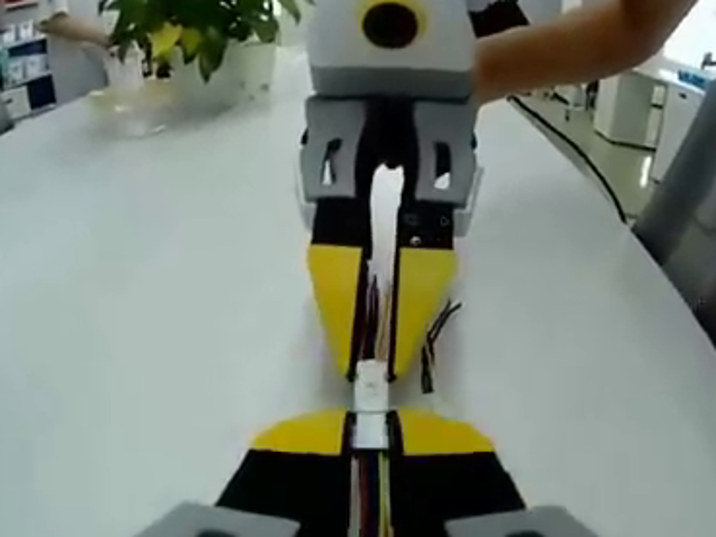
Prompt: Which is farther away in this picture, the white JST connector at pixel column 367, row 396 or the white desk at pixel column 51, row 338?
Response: The white desk

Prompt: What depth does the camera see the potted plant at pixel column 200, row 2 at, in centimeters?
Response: 50.6 cm

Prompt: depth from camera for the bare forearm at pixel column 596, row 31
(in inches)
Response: 10.4 in

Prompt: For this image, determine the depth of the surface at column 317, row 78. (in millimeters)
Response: 173 mm

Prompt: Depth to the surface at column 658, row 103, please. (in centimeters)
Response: 297.7 cm

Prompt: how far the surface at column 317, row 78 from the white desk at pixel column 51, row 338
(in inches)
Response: 9.1 in

